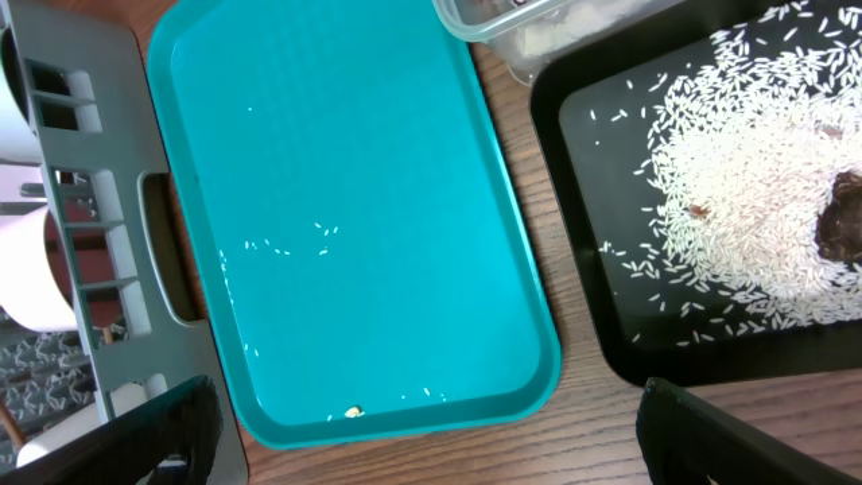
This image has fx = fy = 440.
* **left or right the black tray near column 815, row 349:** Right.
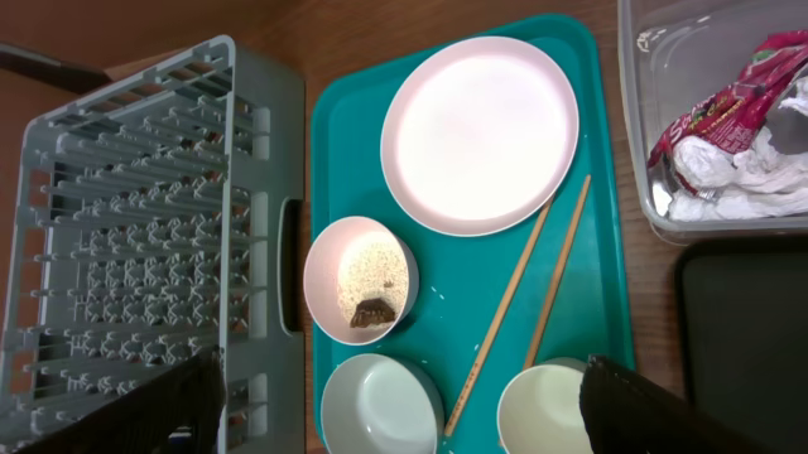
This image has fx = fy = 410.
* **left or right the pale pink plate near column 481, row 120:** Right.
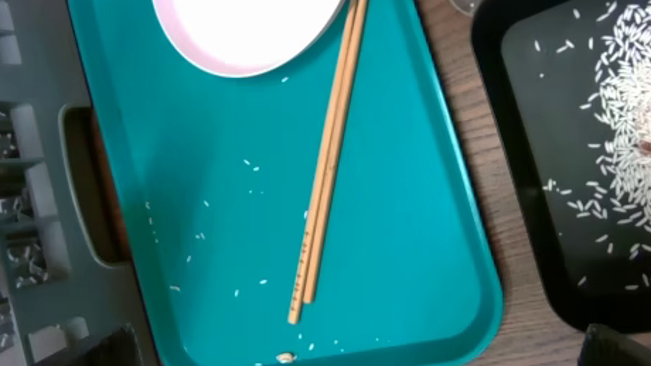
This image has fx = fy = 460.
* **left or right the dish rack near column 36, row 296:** Left.
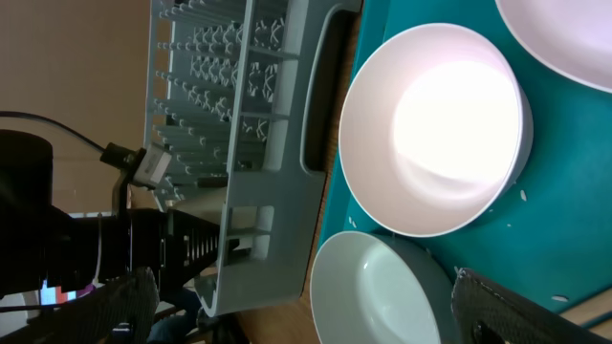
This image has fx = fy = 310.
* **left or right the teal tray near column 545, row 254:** Right.
